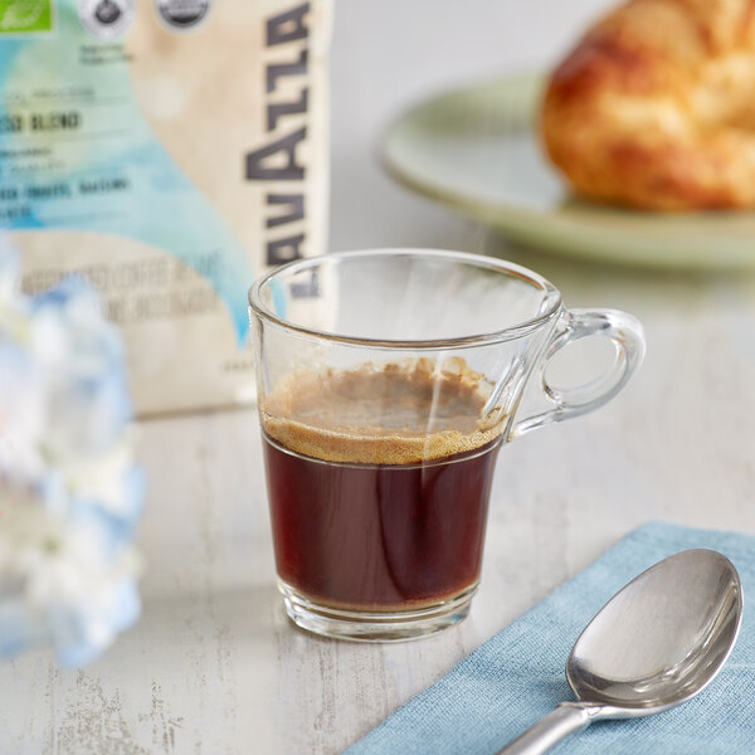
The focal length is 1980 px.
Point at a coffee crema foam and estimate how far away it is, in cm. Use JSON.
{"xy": [381, 413], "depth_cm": 39.8}
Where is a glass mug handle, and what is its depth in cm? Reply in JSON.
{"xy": [600, 384], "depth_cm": 42.3}
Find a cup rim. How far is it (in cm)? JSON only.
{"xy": [417, 345], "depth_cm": 37.5}
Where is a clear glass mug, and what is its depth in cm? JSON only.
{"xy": [404, 423], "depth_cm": 39.3}
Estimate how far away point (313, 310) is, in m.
0.443
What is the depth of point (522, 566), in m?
0.437
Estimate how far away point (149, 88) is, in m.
0.485
